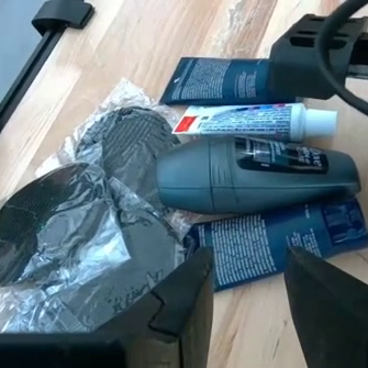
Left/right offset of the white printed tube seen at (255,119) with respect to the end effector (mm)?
Right by 14 mm
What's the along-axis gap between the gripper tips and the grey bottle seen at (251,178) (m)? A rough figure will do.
0.08 m
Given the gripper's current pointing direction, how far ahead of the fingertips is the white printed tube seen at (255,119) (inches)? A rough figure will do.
5 in
